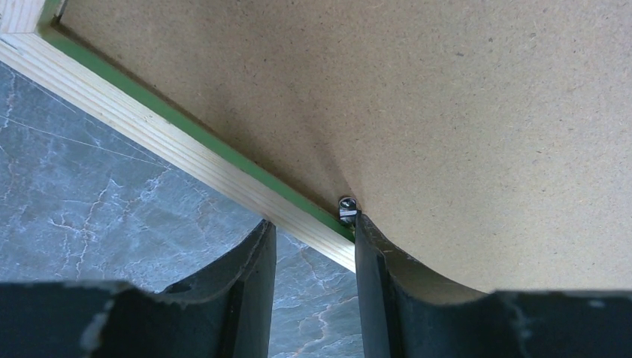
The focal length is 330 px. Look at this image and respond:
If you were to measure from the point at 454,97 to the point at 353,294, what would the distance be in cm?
14.7

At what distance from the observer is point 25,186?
0.151 metres

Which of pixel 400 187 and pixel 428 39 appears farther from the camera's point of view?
pixel 400 187

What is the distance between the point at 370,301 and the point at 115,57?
0.356 ft

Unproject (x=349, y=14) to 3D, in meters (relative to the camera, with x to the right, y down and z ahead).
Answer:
(0.010, -0.048, 0.095)

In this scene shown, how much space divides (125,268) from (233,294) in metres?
0.159

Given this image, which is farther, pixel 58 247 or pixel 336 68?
pixel 58 247

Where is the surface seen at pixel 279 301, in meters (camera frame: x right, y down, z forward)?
(-0.024, 0.082, 0.216)

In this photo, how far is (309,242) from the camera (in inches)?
5.86

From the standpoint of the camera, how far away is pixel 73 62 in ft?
0.314

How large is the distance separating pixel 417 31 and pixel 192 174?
0.300 feet

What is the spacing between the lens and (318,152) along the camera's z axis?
0.126m

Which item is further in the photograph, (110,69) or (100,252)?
(100,252)

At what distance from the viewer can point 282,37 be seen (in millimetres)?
99

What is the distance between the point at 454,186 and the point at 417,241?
37mm

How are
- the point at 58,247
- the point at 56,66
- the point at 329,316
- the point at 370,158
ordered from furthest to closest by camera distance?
the point at 329,316
the point at 58,247
the point at 370,158
the point at 56,66

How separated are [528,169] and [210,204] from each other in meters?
0.142

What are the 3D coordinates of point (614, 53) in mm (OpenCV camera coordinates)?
(94, -40, 100)

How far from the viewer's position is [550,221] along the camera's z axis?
0.149 meters

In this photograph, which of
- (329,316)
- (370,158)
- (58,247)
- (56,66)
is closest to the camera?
(56,66)

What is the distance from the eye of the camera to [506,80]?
0.347 ft

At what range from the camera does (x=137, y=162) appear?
143 mm

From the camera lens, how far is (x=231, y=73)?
0.107 metres
